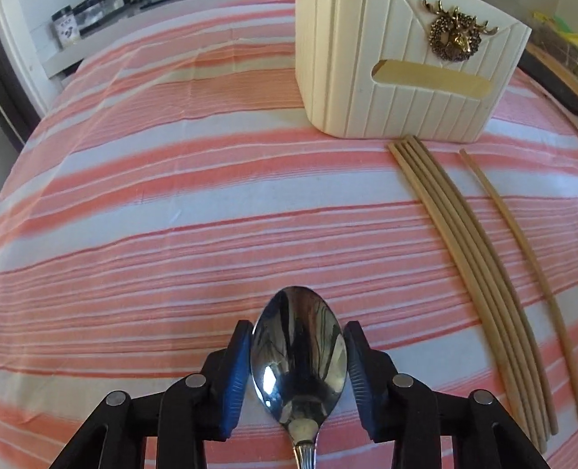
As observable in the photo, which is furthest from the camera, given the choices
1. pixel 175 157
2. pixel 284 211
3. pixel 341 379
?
pixel 175 157

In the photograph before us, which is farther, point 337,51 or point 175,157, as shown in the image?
point 175,157

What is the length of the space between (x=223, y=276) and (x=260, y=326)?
4.3 cm

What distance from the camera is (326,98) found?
6.51 inches

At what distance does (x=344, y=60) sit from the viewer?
0.445 ft

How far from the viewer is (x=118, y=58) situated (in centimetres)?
33.3

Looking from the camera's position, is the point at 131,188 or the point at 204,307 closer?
the point at 204,307

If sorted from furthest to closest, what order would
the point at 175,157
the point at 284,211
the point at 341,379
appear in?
the point at 175,157, the point at 284,211, the point at 341,379

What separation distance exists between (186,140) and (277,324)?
0.16 metres

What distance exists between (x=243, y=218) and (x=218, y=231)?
16 millimetres

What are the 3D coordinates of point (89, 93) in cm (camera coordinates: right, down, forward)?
(-28.3, -20.9, 27.6)

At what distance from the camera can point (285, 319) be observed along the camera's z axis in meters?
0.10

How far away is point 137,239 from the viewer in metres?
0.15

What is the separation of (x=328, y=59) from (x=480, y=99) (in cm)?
11.8

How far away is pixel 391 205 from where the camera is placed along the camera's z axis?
6.13 inches

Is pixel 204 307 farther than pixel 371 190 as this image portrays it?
No

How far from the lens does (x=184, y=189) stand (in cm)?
16.4

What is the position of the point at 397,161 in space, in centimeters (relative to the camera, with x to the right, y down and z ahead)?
(7.3, -5.1, 17.3)

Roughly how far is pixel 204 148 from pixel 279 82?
10.6cm

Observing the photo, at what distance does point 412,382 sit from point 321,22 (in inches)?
7.05

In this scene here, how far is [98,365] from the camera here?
11.0 centimetres

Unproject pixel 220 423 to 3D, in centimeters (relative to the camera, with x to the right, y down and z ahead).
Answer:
(-2.0, 5.3, 6.2)

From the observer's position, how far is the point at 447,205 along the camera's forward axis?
15.1cm
